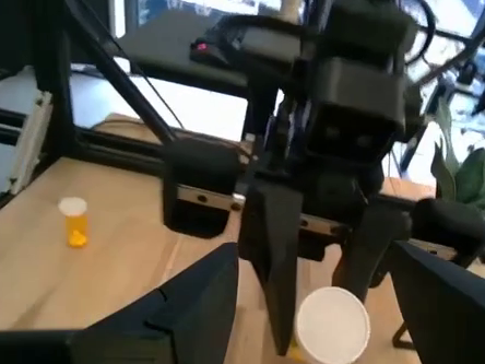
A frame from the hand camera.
Jaw opening for the white cap at <331, 327>, in centimeters? Tell me briefly.
Answer:
The white cap at <331, 327> measures 2.8 cm across.
